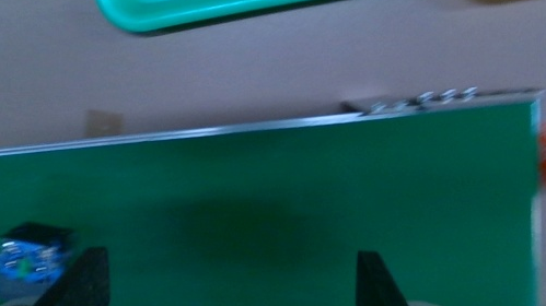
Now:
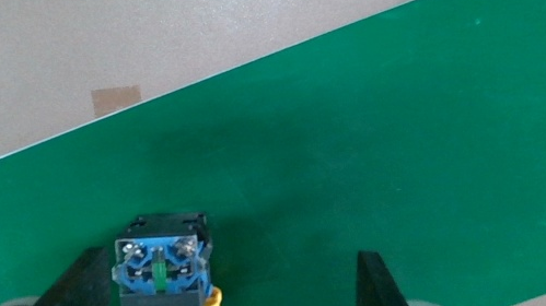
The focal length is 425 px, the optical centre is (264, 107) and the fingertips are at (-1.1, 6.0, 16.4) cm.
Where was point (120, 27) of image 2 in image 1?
[120, 70]
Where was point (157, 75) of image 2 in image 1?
[138, 111]
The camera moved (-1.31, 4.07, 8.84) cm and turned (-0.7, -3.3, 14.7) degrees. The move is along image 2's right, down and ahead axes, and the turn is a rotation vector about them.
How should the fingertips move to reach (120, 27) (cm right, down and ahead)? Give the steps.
Same point in image 1: (120, 70)
Lens distortion: small
Without the rotation = (120, 70) rotated by (0.7, 3.3, -14.7) degrees = (141, 100)
Disparity in y = 100 - 27 = 73 px
Pixels from centre = 100 - 107 = -7 px
Depth = (focal length × move down - pixels from centre × move ahead) / disparity = (425 × 4.07 - (-7) × 8.84) / 73 = (1729.75 - (-61.88)) / 73 = 1791.63 / 73 = 24.5 cm
Right of the camera = (x - centre x) × depth / focal length = (120 - 264) × 24.5 / 425 = -8.3 cm
Down from the camera = (y - centre y) × depth / focal length = (27 - 107) × 24.5 / 425 = -4.6 cm
Offset = (right, down, depth) - fingertips = (-8.3, -4.6, 24.5) - (-1.1, 6.0, 16.4) = (-7.2, -10.6, 8.1) cm
Is that point where the fingertips would close? no
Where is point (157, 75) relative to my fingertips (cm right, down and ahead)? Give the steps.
Same point in image 1: (138, 111)
Lens distortion: small
Without the rotation = (138, 111) rotated by (0.7, 3.3, -14.7) degrees = (168, 134)
Disparity in y = 134 - 75 = 59 px
Pixels from centre = 134 - 107 = 27 px
Depth = (focal length × move down - pixels from centre × move ahead) / disparity = (425 × 4.07 - 27 × 8.84) / 59 = (1729.75 - 238.68) / 59 = 1491.07 / 59 = 25.3 cm
Right of the camera = (x - centre x) × depth / focal length = (157 - 264) × 25.3 / 425 = -6.4 cm
Down from the camera = (y - centre y) × depth / focal length = (75 - 107) × 25.3 / 425 = -1.9 cm
Offset = (right, down, depth) - fingertips = (-6.4, -1.9, 25.3) - (-1.1, 6.0, 16.4) = (-5.3, -7.9, 8.9) cm
Is that point where the fingertips would close? no
